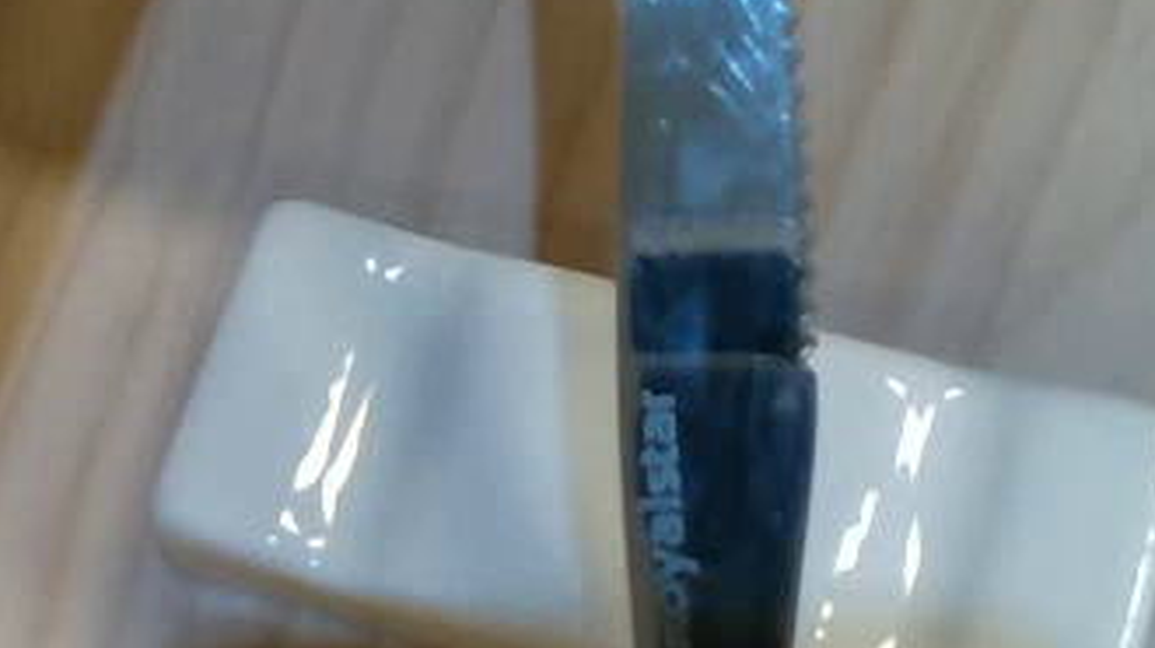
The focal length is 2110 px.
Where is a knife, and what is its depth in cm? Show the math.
Position in the image: (715, 376)
Endpoints: (621, 371), (810, 371)
Span in the image = 810 - 621 = 189 px
Real span ≈ 1.3 cm
Distance from the camera = focal length * real span / span in the image = 2110 * 1.3 / 189 = 14.5 cm
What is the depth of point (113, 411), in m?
0.26
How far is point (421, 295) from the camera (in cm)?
23.4
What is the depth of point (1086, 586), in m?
0.21
